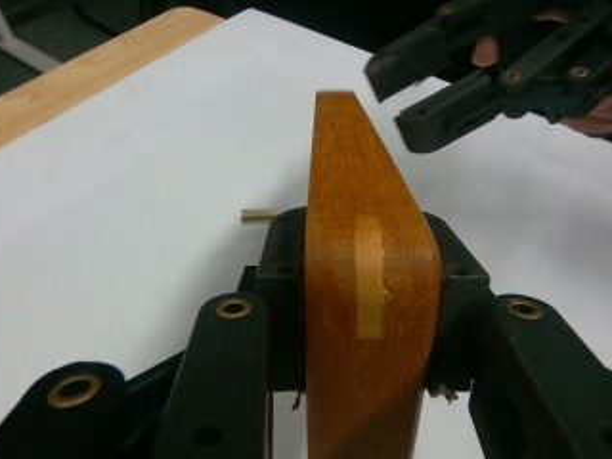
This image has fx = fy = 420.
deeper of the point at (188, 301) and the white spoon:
No white spoon in view
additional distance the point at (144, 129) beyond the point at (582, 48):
7.4 inches
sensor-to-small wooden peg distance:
11.6 inches
